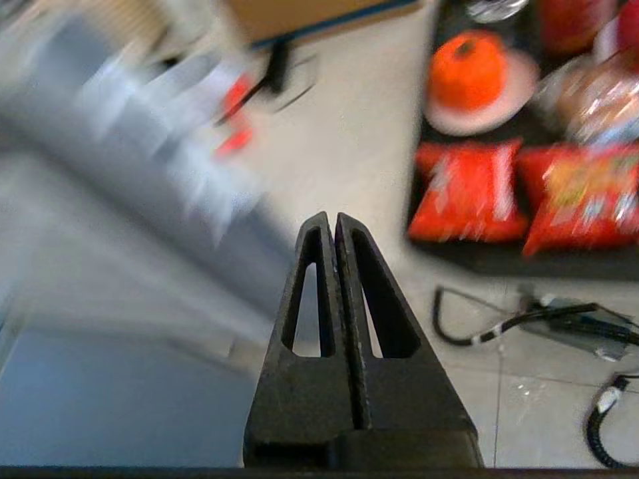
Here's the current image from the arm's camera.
How far does pixel [233, 117] lie from the point of view of this shot in cm? Number only. -> 66.5
Nearer to camera: pixel [154, 37], or pixel [228, 119]? -> pixel [228, 119]
Depth to pixel [626, 228], please. [cm] Number only. -> 34.8
What's the depth of pixel [243, 57] in this frame in cm? Number only. -> 71.3
Measure how far pixel [228, 119] and pixel [626, 228] are from each other. [cm] Number only. -> 52.8
Estimate the real-world distance between pixel [154, 37] and pixel [243, 57]. [cm] Number only. -> 21.5
